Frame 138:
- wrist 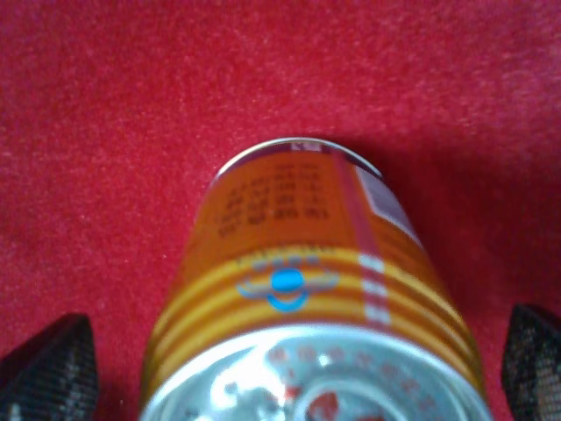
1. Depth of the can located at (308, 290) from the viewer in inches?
Looking through the camera, the can located at (308, 290) is about 3.2 inches away.
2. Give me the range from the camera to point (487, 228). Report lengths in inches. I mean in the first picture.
Measured from the camera, point (487, 228) is 6.7 inches away.
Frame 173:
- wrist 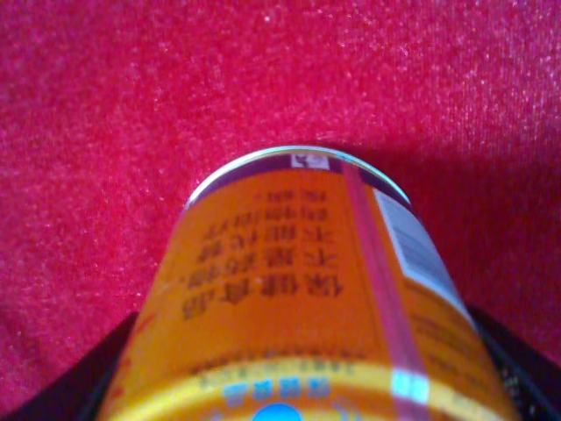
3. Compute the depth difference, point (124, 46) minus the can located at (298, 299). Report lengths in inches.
The distance from the camera to point (124, 46) exceeds that to the can located at (298, 299) by 1.7 inches.
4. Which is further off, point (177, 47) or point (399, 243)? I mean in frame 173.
Of the pair point (177, 47) and point (399, 243), the one farther out is point (177, 47).
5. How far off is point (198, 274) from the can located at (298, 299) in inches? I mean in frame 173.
Going straight from the can located at (298, 299) to point (198, 274) covers 0.7 inches.
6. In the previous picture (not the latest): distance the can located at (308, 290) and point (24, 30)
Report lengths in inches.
The estimated distance from point (24, 30) to the can located at (308, 290) is 4.6 inches.
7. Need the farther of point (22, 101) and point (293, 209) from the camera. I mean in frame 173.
Of point (22, 101) and point (293, 209), the one with the larger depth is point (22, 101).
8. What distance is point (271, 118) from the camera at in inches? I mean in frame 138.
The depth of point (271, 118) is 6.2 inches.
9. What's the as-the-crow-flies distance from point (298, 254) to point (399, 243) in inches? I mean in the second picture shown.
From point (298, 254) to point (399, 243) it is 0.8 inches.
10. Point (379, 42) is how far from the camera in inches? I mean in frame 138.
The depth of point (379, 42) is 5.9 inches.
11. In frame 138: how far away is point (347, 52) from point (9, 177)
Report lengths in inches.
In the real scene, point (9, 177) and point (347, 52) are separated by 4.2 inches, point to point.
